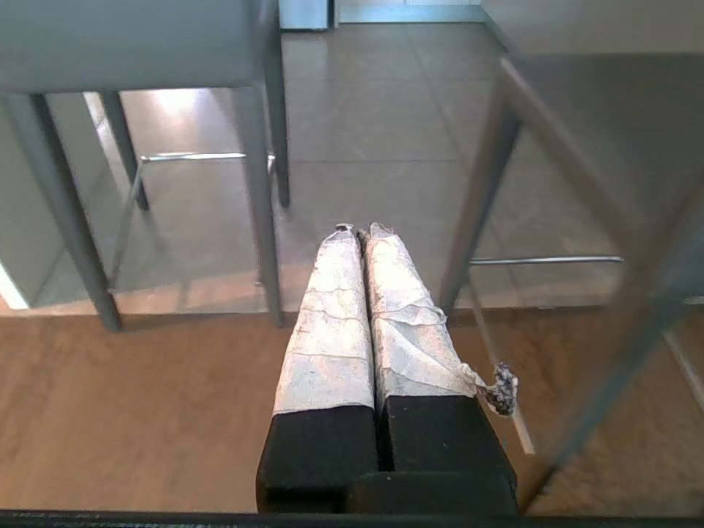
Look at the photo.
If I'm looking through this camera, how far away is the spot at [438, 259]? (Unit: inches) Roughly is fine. Roughly 47 in from the viewpoint.
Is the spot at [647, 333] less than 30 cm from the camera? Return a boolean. False
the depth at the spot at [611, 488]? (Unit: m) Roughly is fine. Around 0.82 m.
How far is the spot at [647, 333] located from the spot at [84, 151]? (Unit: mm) Approximately 1376 mm.
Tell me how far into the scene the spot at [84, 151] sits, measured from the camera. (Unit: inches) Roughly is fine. I'd say 51 in.
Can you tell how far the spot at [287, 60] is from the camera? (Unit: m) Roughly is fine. It's roughly 2.03 m from the lens.
